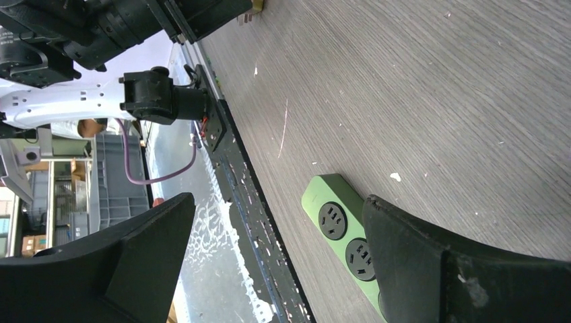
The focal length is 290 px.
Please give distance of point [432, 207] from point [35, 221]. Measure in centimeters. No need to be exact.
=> Approx. 448 cm.
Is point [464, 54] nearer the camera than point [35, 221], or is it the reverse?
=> Point [464, 54].
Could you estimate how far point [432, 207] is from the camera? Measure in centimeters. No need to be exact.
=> Approx. 23 cm.
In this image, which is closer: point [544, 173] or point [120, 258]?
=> Point [120, 258].
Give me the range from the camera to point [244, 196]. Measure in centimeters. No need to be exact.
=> Approx. 48 cm.
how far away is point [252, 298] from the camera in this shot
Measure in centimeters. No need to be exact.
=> Approx. 46 cm.
